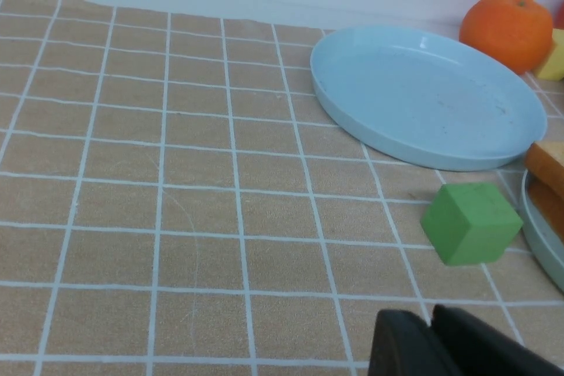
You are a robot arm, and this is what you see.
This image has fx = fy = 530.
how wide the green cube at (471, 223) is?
4.8 cm
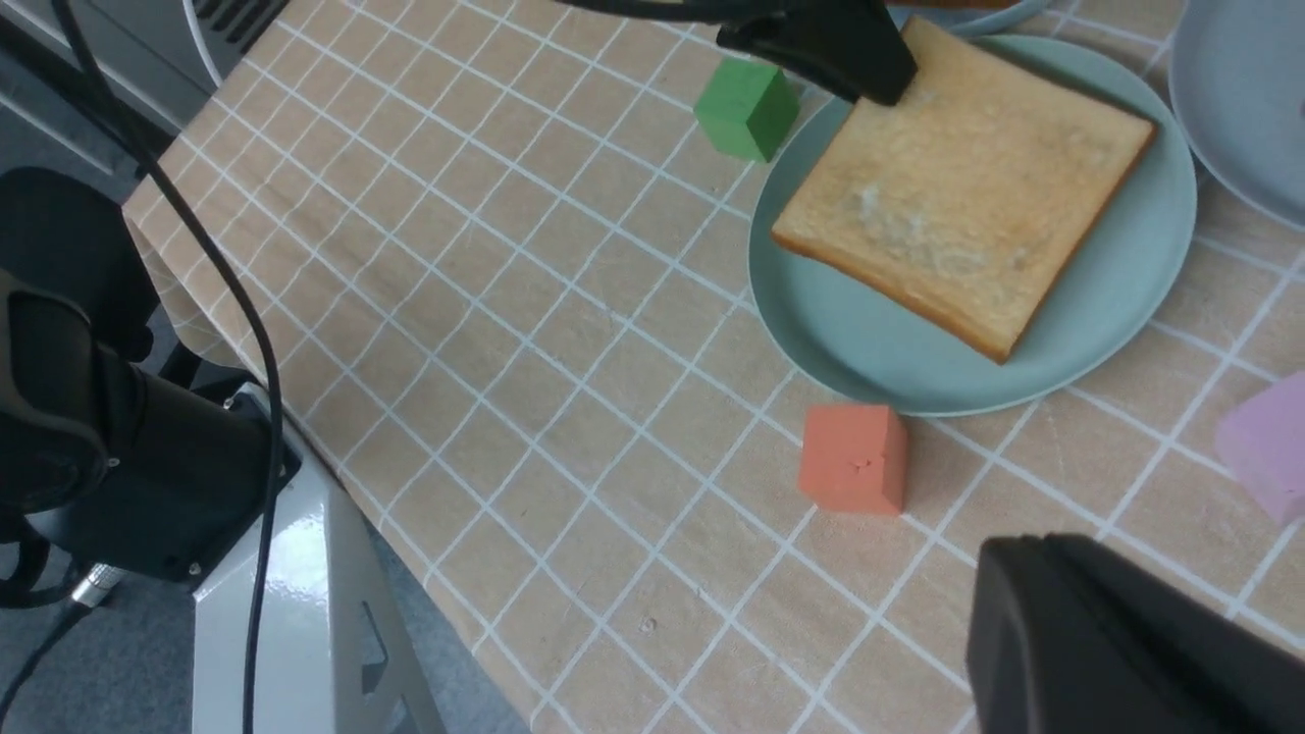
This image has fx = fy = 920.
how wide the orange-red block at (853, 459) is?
4.4 cm
